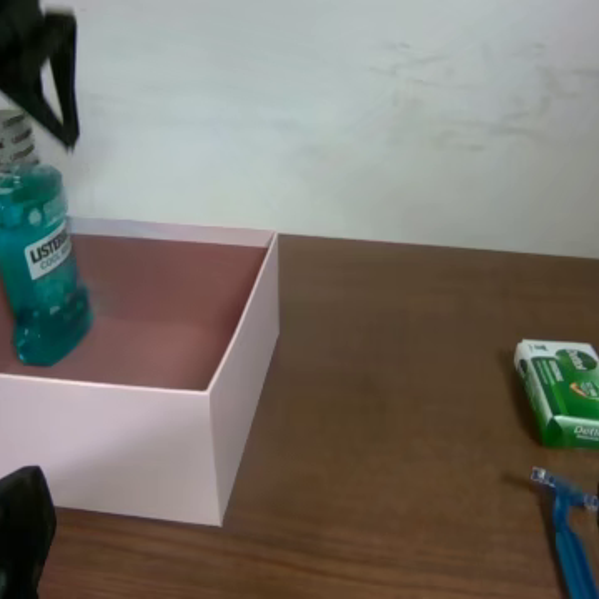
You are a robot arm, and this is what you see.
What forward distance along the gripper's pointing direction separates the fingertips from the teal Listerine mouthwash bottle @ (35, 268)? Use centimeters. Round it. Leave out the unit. 26
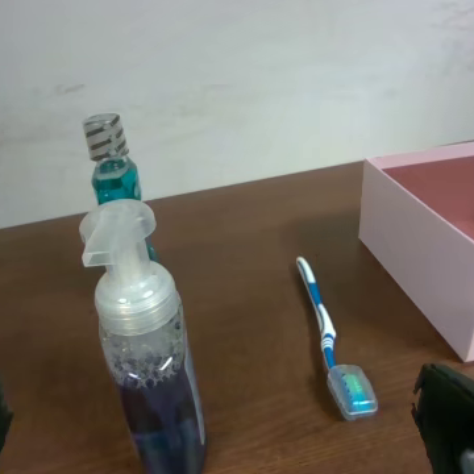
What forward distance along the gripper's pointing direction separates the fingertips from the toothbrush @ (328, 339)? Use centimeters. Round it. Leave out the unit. 20
